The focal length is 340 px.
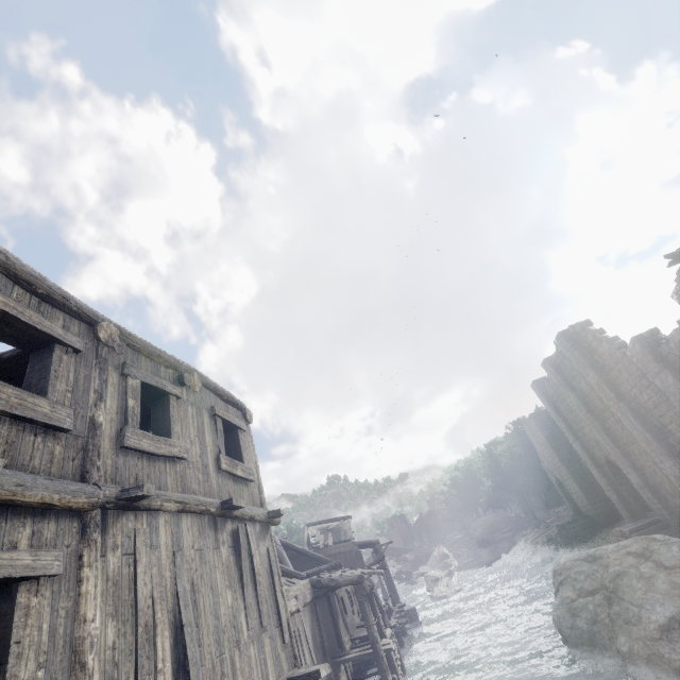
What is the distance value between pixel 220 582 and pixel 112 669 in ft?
6.93

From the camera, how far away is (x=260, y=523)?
24.0 ft

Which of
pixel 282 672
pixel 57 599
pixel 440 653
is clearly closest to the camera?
pixel 57 599

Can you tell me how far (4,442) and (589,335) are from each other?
26.2 m

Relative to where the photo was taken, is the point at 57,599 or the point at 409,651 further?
the point at 409,651

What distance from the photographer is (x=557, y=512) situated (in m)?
47.8

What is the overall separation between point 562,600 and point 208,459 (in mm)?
17005

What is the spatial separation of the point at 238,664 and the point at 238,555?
1.46 meters

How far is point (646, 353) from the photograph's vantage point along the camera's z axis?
1711 centimetres

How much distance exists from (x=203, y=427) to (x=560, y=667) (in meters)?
17.4

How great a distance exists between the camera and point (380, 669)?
13.4m

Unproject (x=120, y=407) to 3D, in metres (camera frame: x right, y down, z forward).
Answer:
(-3.27, 1.01, 5.07)

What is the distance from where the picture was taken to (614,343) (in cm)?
1973

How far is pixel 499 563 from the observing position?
40.2 m

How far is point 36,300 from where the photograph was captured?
15.1 ft

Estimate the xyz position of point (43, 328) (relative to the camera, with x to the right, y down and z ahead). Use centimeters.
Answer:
(-377, -14, 432)

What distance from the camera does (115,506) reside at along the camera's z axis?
4117 mm

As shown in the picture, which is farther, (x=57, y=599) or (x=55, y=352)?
(x=55, y=352)

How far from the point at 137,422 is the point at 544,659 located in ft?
66.4

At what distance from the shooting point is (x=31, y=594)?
118 inches

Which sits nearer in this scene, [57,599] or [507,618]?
[57,599]

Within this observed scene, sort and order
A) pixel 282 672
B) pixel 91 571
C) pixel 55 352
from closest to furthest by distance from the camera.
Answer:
1. pixel 91 571
2. pixel 55 352
3. pixel 282 672

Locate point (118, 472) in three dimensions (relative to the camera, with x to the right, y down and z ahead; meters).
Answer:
(-2.95, 1.76, 4.52)
